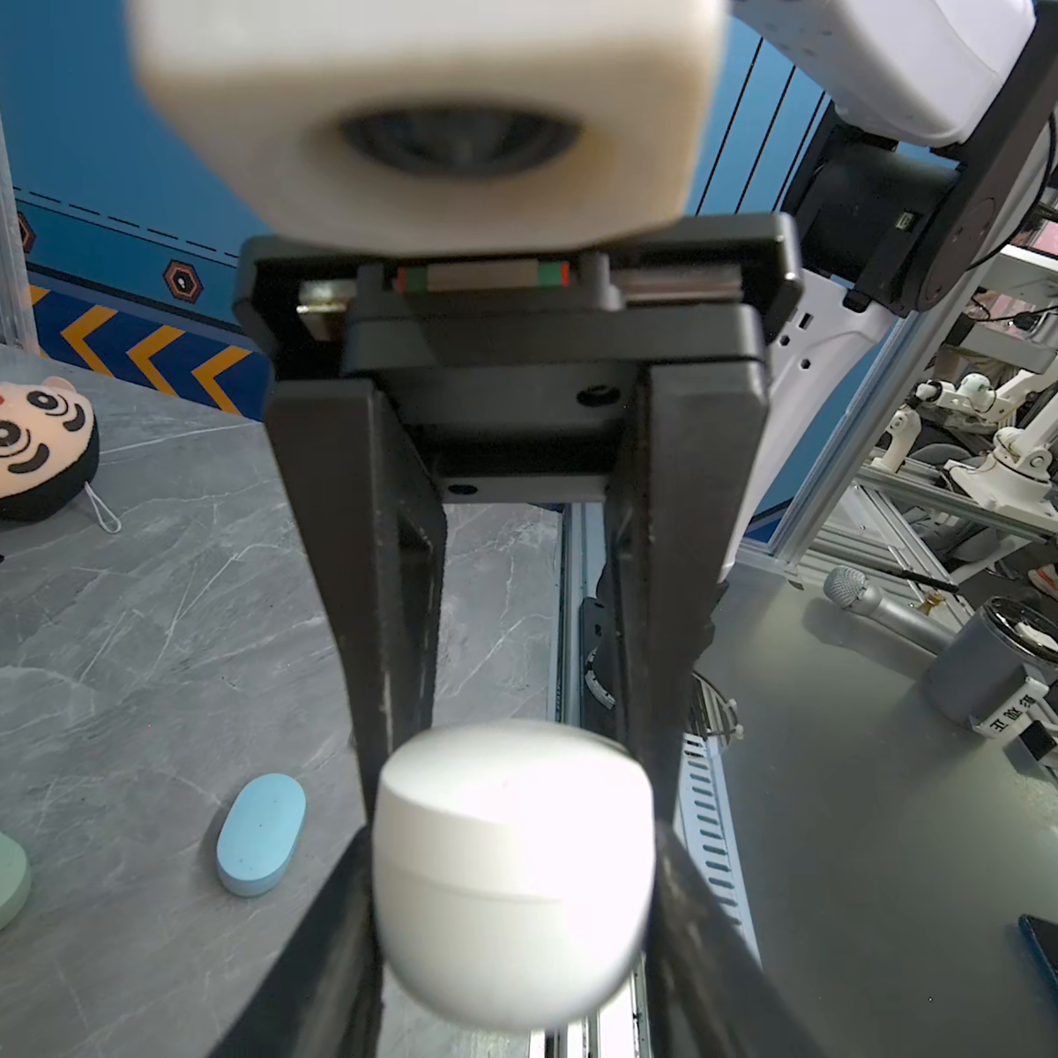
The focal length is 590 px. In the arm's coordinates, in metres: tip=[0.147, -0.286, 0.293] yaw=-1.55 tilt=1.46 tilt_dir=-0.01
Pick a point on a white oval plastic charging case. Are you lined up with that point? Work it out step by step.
White oval plastic charging case: pixel (514, 870)
Where the gripper would land if lowered straight down: (508, 860)
Error right in the picture ≈ -0.005 m
Error up in the picture ≈ -0.013 m
Picture right, in the arm's axes = (cos(yaw), sin(yaw)) = (cos(-1.55), sin(-1.55)) = (0.021, -1.000)
Picture up, in the arm's axes = (-sin(yaw), cos(yaw)) = (1.000, 0.021)
Move = error right · picture right + error up · picture up = -0.005 · (0.021, -1.000) + (-0.013) · (1.000, 0.021) = (-0.013, 0.005) m
New position = tip + move = (0.147, -0.286) + (-0.013, 0.005) = (0.134, -0.281) m
Length of the move = √((-0.013)² + 0.005²) = 0.014 m
Lined up (within 0.02 m)? 0.014 < 0.02, so yes
